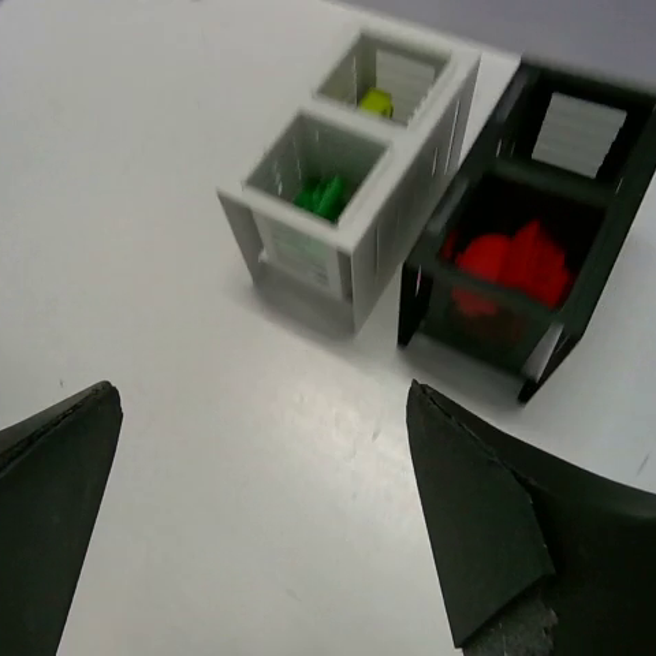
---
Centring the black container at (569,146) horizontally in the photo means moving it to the left.
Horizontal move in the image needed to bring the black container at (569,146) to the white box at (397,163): left.
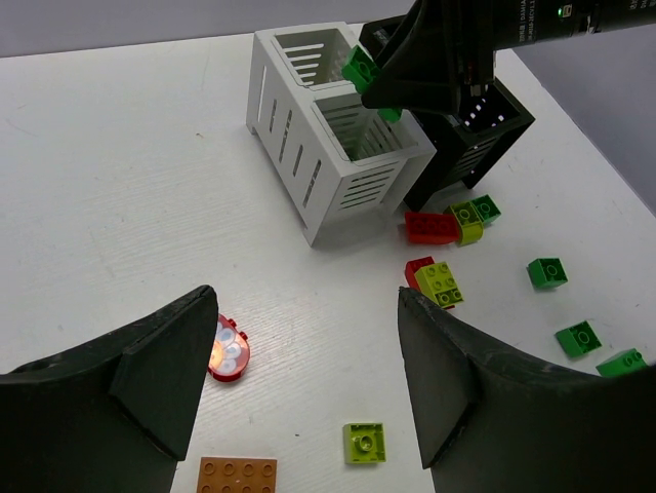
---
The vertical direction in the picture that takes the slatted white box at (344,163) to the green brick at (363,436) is down.
